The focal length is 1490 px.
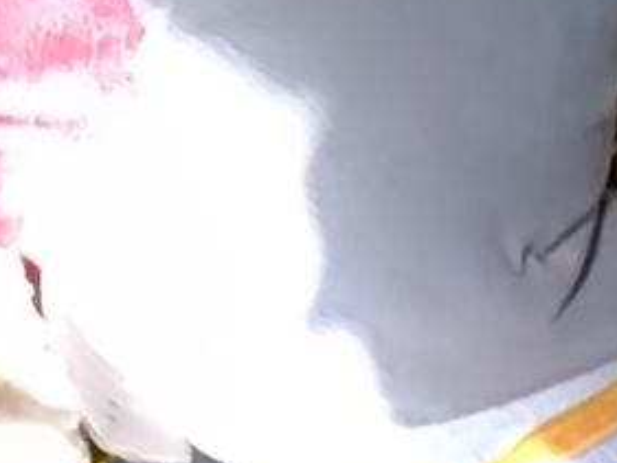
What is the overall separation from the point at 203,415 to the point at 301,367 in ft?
0.26

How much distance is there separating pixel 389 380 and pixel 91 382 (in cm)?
19.6

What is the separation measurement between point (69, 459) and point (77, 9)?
0.948 ft

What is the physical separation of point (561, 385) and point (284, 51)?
300 millimetres

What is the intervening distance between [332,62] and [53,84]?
19.7 centimetres

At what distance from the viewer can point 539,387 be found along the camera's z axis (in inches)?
39.47

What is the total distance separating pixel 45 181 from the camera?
101.7cm

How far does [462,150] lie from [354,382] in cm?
16.3

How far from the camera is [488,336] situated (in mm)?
972

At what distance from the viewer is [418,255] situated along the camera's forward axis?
0.94 m

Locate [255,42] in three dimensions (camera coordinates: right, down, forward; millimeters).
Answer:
(-32, -115, 908)

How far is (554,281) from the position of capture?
98.7 centimetres

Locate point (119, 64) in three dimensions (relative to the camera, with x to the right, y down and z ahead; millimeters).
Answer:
(-128, -113, 1009)

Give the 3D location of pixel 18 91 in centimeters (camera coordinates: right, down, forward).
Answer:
(-18.9, -9.2, 97.3)

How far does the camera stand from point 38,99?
98.6 centimetres

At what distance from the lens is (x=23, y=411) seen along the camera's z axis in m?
0.92

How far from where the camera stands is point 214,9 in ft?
2.99

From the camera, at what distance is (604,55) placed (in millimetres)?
1013
